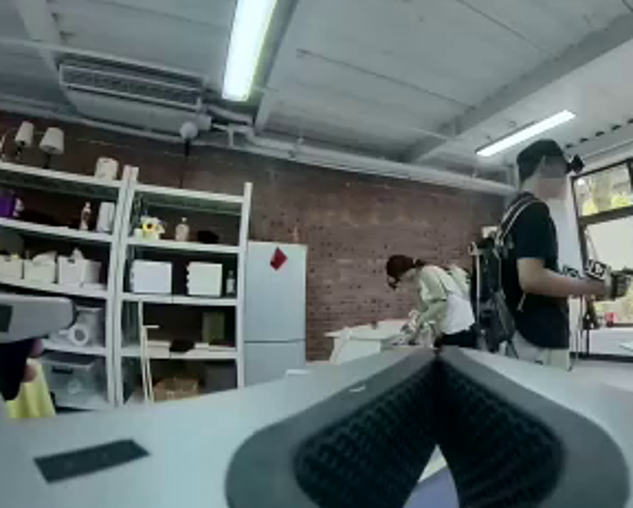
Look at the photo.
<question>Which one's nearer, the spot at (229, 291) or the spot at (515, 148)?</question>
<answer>the spot at (229, 291)</answer>
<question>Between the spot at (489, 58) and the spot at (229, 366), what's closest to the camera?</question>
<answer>the spot at (489, 58)</answer>
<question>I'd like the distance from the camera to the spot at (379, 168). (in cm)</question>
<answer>409 cm</answer>
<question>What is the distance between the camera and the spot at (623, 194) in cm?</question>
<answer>324 cm</answer>
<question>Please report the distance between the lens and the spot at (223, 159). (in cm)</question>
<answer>389 cm</answer>
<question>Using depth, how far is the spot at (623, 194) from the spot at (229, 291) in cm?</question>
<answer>503 cm</answer>
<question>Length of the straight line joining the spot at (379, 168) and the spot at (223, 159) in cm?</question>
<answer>187 cm</answer>
